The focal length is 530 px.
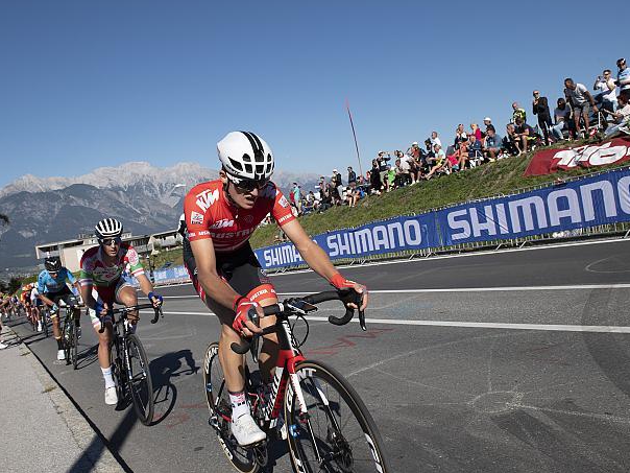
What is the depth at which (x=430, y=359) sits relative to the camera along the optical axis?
5.68m

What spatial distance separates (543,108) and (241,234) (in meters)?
17.0

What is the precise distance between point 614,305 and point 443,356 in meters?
2.42

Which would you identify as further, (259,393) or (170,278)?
(170,278)

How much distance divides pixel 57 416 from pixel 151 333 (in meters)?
6.56

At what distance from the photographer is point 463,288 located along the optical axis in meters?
9.73

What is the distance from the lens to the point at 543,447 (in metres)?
3.31

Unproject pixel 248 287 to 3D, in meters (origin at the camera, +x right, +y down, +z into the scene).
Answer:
(-0.54, 0.42, 4.34)

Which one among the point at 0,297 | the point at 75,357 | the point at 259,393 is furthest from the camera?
the point at 0,297

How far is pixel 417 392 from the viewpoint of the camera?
15.6 feet

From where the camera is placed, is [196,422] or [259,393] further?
[196,422]

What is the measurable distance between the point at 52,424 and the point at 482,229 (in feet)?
41.9

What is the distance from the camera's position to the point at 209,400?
4.55 metres

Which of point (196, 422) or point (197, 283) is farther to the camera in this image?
point (196, 422)

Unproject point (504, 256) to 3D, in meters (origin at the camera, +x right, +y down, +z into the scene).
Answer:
(4.77, 0.50, 13.30)

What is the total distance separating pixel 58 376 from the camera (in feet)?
29.6

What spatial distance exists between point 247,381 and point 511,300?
5.28 meters

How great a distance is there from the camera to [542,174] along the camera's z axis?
17.8 m

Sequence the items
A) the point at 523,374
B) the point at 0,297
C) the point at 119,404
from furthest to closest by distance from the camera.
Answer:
the point at 0,297 > the point at 119,404 > the point at 523,374

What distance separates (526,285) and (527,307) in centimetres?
167

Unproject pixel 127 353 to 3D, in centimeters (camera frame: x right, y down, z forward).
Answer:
(-206, 129, 590)

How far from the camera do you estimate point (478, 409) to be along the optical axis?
13.3ft

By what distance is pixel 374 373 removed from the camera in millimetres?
5564
